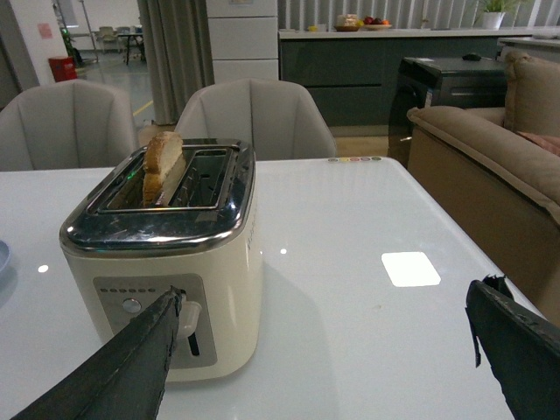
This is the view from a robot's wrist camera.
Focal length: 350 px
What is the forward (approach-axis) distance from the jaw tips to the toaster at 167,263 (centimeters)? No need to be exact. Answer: The approach depth from the fingertips to the toaster at 167,263 is about 12 cm.
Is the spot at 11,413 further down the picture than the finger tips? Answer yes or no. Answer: Yes.
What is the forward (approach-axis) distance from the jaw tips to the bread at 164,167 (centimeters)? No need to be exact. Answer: The approach depth from the fingertips to the bread at 164,167 is about 24 cm.
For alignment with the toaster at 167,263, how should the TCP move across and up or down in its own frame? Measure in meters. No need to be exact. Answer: The alignment correction needed for the toaster at 167,263 in the gripper's own frame is 0.09 m left and 0.09 m down.
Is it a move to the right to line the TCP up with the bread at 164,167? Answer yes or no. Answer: no
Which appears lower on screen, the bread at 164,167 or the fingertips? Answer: The fingertips are lower in the shot.
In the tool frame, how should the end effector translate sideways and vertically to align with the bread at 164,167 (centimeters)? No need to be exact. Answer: To line the gripper up with the bread at 164,167 in its own frame, it should move 12 cm left and 6 cm down.
